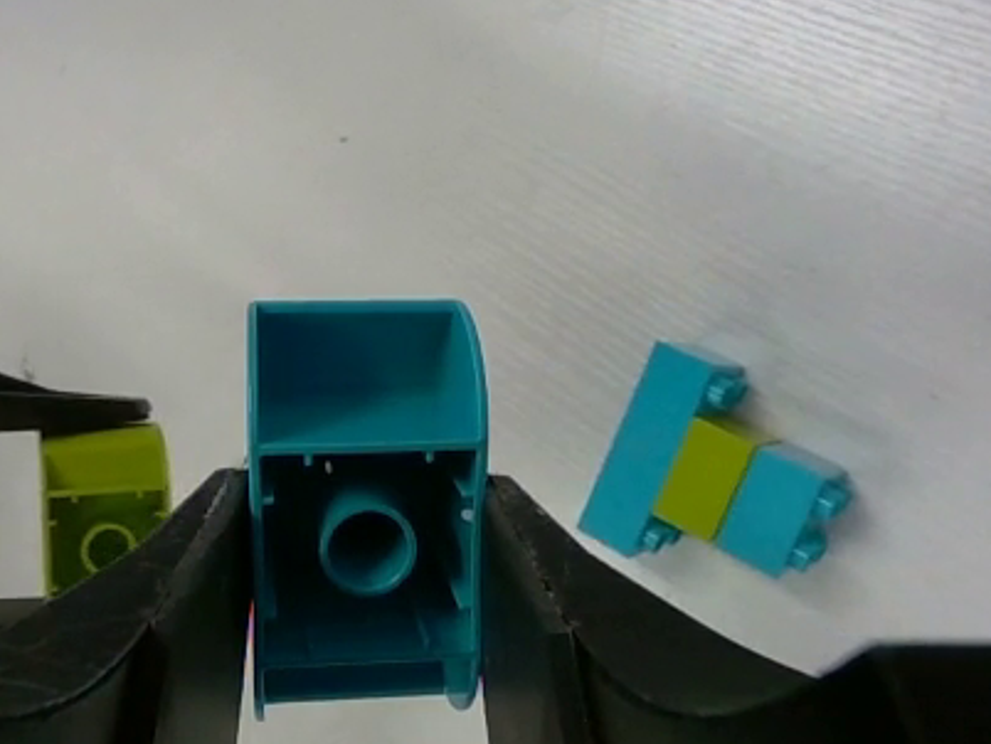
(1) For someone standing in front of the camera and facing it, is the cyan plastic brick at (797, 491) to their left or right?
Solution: left
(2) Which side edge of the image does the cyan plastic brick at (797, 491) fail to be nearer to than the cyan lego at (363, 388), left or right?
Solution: left
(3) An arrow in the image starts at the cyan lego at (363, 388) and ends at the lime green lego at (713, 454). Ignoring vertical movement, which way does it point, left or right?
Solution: right
